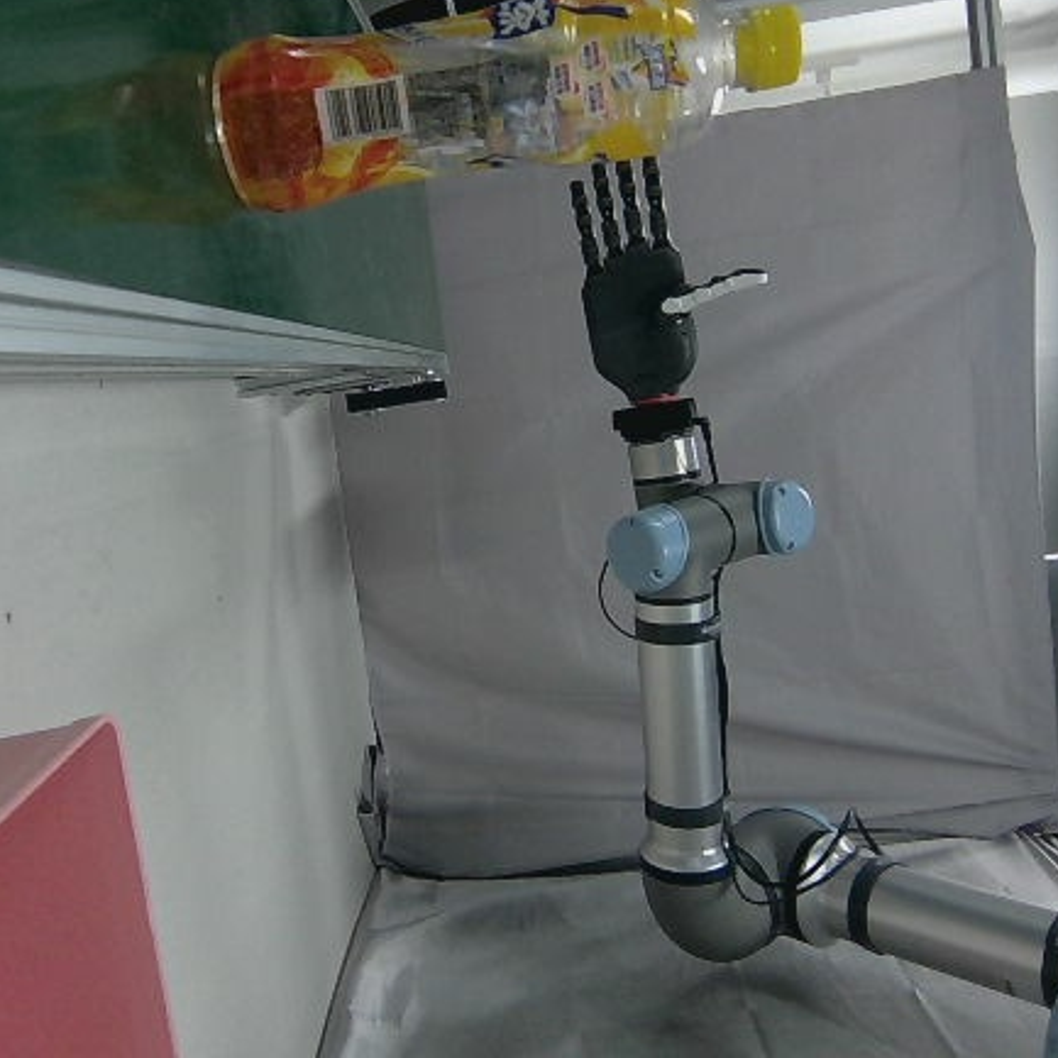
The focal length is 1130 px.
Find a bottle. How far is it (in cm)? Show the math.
Pixel: (616, 67)
Opposite edges: (495, 5), (522, 159)
Span in pixels = sqrt((522 - 495)**2 + (159 - 5)**2) = 156 px
Actual span ~ 6.0 cm
Distance = focal length * actual span / span in pixels = 1130 * 6.0 / 156 = 43.5 cm
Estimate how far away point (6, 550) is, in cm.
63.3
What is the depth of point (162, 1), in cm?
37.8
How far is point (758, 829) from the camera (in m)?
1.20
